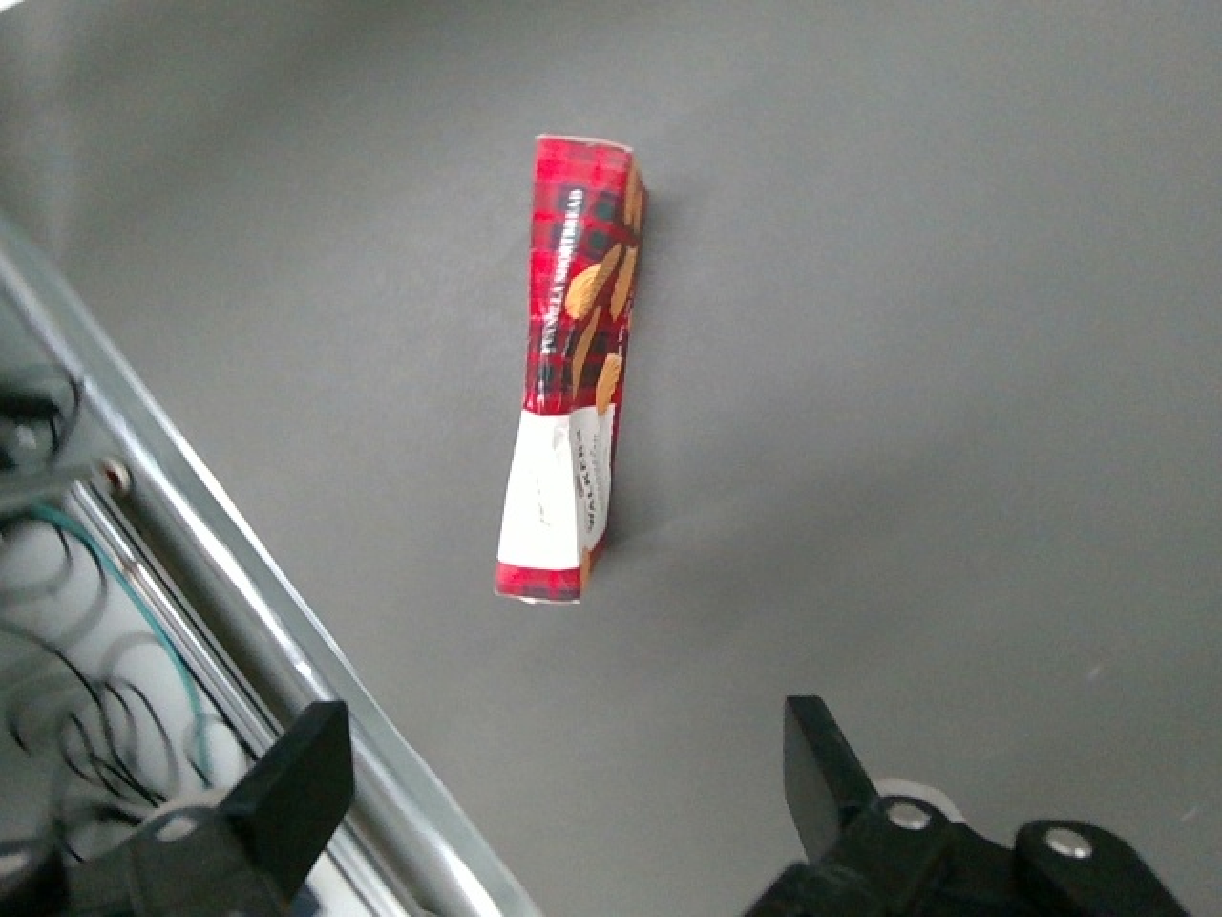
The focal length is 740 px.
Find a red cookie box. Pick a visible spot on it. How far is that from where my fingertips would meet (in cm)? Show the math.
Where the fingertips would meet: pixel (561, 705), depth ≈ 16.3 cm
Red cookie box: pixel (573, 365), depth ≈ 34.8 cm
Forward = object depth − fingertip depth = 34.8 − 16.3 = 18.5 cm
Right of the fingertips ≈ -0.8 cm
Down from the fingertips ≈ -10.1 cm
Straight-line distance = √(forward² + right² + down²) = √(18.5² + (-0.8)² + (-10.1)²) = 21.1 cm
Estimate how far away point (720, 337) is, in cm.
42.8
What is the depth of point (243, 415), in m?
0.451
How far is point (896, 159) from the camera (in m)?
0.406
